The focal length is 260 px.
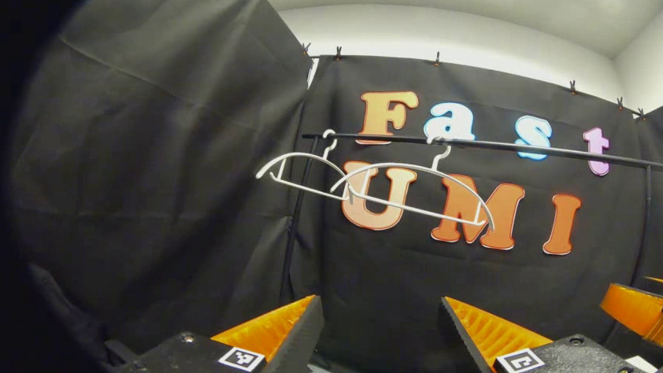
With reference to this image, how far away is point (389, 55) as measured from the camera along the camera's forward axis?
3.881 feet

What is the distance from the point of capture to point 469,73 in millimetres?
946

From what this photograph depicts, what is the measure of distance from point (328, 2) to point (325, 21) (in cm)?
26.3

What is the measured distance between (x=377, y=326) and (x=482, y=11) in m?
2.676

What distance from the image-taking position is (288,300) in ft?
3.511

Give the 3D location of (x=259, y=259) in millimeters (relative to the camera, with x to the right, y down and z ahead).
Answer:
(-312, 339, 987)

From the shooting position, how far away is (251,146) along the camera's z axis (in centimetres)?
94.6

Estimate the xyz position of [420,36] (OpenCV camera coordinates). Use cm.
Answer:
(60.9, -132.0, 152.8)

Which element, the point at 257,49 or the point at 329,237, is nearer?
the point at 257,49

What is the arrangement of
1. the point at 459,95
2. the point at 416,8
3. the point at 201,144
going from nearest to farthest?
the point at 201,144, the point at 459,95, the point at 416,8

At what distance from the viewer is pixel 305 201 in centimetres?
114.0

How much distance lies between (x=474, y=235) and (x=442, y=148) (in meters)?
0.428

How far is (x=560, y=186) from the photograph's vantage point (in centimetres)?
72.8

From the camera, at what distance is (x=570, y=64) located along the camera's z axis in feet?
3.543

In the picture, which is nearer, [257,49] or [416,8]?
[257,49]

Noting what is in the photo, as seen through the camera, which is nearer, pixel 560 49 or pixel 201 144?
pixel 201 144

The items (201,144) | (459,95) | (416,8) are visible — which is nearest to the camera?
(201,144)

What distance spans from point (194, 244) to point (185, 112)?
0.454 meters

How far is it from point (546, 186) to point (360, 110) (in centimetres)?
91.1

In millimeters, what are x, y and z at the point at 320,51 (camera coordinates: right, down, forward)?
(-104, -878, 1271)

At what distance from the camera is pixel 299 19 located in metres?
1.873

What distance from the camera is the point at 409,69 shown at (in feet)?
3.418

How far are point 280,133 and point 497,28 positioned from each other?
1.996m
